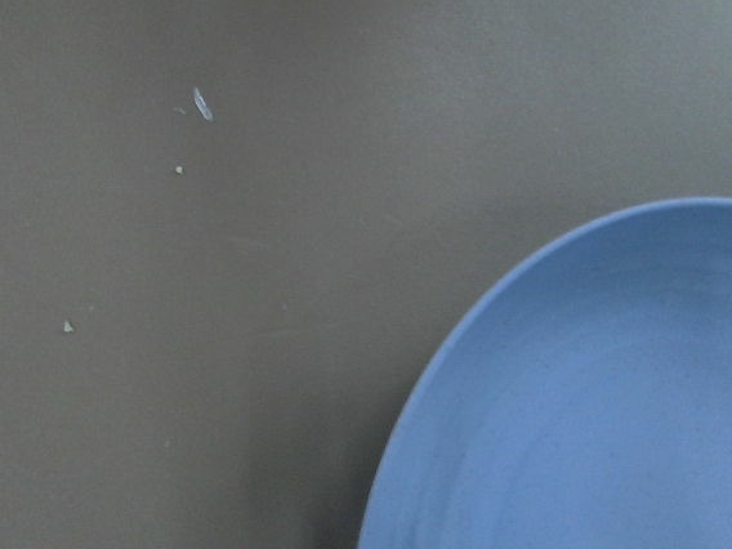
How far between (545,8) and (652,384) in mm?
133

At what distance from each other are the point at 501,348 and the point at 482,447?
0.029 metres

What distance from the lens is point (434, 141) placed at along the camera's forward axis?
19.3 cm

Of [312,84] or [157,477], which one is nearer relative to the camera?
[157,477]

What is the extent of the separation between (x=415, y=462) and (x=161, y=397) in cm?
7.1

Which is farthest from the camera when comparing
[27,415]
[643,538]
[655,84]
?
[655,84]

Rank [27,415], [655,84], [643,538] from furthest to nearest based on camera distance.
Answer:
1. [655,84]
2. [643,538]
3. [27,415]

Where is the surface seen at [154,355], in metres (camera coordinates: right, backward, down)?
(-0.057, -0.161, 0.022)

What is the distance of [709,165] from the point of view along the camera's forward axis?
21.7cm

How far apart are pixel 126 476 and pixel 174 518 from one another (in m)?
0.017

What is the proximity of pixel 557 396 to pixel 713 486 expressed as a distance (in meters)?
0.056

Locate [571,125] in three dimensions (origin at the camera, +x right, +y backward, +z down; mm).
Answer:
(70, -207, -51)

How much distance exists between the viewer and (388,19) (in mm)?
198

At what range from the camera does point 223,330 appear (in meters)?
0.166

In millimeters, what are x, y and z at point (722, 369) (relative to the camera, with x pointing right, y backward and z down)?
(112, -191, 30)

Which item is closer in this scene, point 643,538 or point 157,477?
point 157,477

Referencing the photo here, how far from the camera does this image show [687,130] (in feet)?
0.715

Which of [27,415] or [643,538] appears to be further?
[643,538]

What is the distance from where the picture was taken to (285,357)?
0.169 metres

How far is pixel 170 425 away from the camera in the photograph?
0.519ft

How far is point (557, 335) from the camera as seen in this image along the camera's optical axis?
0.180 metres

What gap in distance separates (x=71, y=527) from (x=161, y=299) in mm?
62

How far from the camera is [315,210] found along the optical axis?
0.588ft
